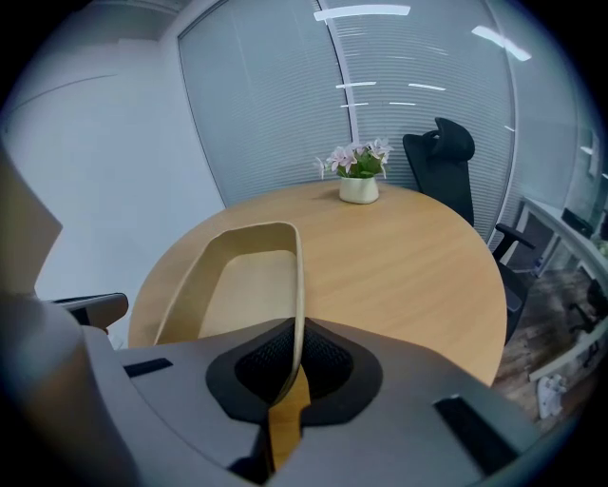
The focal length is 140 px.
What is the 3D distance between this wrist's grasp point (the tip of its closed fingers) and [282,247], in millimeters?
93

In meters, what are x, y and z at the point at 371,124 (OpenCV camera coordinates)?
(0.350, -0.617, 0.558)

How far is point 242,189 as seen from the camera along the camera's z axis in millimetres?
980

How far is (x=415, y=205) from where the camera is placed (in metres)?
0.35

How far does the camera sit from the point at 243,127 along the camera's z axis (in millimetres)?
702

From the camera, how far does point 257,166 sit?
2.788 ft

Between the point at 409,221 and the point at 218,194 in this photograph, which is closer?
the point at 409,221

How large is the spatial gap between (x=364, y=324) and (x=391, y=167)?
84.6cm

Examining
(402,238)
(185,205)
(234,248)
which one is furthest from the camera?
(185,205)

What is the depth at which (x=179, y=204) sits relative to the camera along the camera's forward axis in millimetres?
836

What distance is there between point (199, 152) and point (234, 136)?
33.8cm

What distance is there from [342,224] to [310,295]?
0.650ft

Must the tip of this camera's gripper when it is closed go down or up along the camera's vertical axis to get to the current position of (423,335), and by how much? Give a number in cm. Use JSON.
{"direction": "down", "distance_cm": 4.1}

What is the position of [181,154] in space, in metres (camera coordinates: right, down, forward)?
(-0.883, -0.665, 0.754)

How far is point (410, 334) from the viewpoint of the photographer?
115 millimetres

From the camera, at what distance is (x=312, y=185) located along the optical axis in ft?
2.35

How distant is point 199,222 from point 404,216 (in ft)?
4.15

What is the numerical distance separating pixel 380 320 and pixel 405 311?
3.3cm

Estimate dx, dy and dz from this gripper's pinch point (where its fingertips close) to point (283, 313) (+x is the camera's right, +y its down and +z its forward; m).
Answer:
(-0.013, 0.016, 0.031)

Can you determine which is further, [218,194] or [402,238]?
[218,194]

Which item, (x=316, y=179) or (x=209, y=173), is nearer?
(x=316, y=179)

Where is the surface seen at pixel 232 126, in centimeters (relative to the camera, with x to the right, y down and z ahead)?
(-45.1, -75.6, 70.5)

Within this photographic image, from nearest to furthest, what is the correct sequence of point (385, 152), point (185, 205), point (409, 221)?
point (409, 221) < point (385, 152) < point (185, 205)

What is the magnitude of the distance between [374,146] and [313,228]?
29.1cm

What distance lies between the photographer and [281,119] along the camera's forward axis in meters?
0.64

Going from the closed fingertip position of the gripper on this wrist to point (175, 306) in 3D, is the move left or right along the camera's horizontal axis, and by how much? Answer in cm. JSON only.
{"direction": "left", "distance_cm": 12.3}

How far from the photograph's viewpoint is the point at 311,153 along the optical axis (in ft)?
2.41
